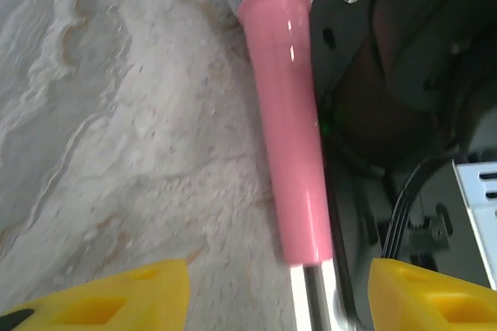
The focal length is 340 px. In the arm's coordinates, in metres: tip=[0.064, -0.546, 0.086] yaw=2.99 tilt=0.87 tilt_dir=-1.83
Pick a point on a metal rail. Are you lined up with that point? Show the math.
Metal rail: pixel (309, 307)
Going straight down, the gripper lands at: (259, 287)
Gap right in the picture ≈ 0.023 m
Gap up in the picture ≈ -0.009 m
Picture right, in the arm's axes = (cos(yaw), sin(yaw)) = (cos(2.99), sin(2.99)) = (-0.989, 0.151)
Picture up, in the arm's axes = (-sin(yaw), cos(yaw)) = (-0.151, -0.989)
Move = gap right × picture right + gap up × picture up = 0.023 × (-0.989, 0.151) + (-0.009) × (-0.151, -0.989) = (-0.021, 0.012) m
Goal = tip + move = (0.064, -0.546) + (-0.021, 0.012) = (0.043, -0.534) m
Length of the move = √((-0.021)² + 0.012²) = 0.024 m
Lined up (within 0.02 m)? 0.024 ≥ 0.02, so no
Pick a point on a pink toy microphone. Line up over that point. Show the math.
Pink toy microphone: pixel (291, 116)
Going straight down, the gripper lands at: (259, 287)
Gap right in the picture ≈ 0.010 m
Gap up in the picture ≈ 0.072 m
Picture right, in the arm's axes = (cos(yaw), sin(yaw)) = (cos(2.99), sin(2.99)) = (-0.989, 0.151)
Picture up, in the arm's axes = (-sin(yaw), cos(yaw)) = (-0.151, -0.989)
Move = gap right × picture right + gap up × picture up = 0.010 × (-0.989, 0.151) + 0.072 × (-0.151, -0.989) = (-0.021, -0.070) m
Goal = tip + move = (0.064, -0.546) + (-0.021, -0.070) = (0.043, -0.616) m
Length of the move = √((-0.021)² + (-0.070)²) = 0.073 m
Lined up before the move (within 0.02 m)? 0.073 ≥ 0.02, so no
